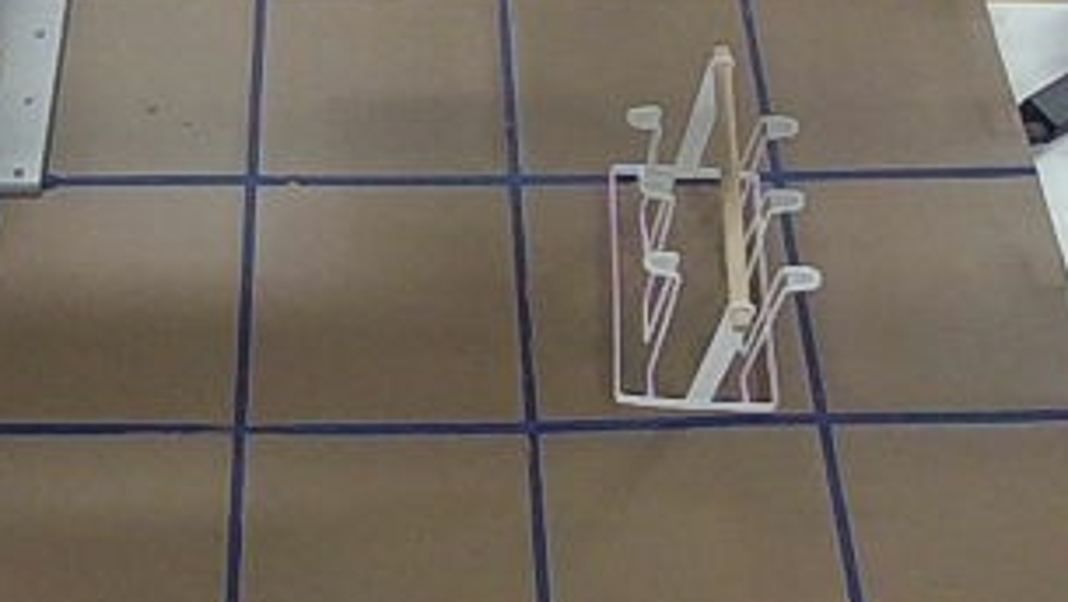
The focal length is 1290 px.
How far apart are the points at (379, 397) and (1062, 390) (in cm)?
56.4
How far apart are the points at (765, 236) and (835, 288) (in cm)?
7.4
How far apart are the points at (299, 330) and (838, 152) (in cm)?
52.3
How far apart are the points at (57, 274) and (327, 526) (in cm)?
33.0
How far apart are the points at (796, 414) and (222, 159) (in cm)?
54.9
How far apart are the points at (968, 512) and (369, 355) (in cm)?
49.4
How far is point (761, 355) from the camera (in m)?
1.082
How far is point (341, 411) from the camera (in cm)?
106.6
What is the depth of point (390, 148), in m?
1.195
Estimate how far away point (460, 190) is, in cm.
117.4
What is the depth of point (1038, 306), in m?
1.109
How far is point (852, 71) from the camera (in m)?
1.228
